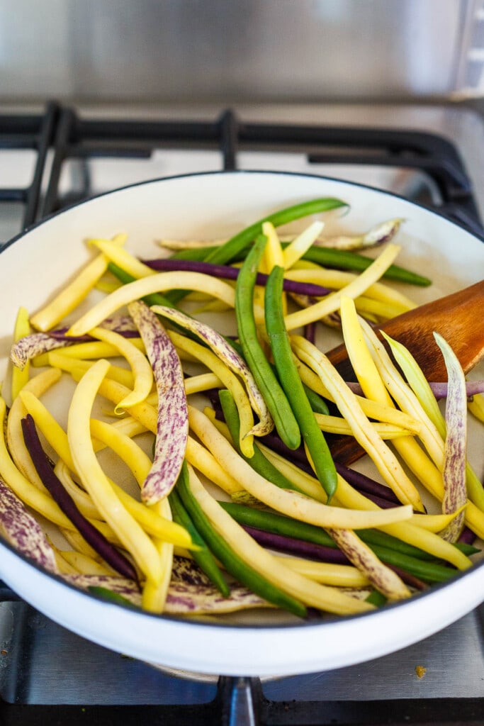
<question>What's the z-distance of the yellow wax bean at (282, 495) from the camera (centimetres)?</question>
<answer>49.2cm</answer>
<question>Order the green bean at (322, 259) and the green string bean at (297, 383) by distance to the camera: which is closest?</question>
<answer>the green string bean</answer>
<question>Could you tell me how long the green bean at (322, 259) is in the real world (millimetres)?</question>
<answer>156mm</answer>
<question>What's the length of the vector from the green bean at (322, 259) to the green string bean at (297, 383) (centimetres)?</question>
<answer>12.7cm</answer>
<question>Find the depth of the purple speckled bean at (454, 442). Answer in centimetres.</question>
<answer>51.0cm</answer>
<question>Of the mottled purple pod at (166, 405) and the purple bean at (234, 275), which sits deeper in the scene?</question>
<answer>the purple bean</answer>
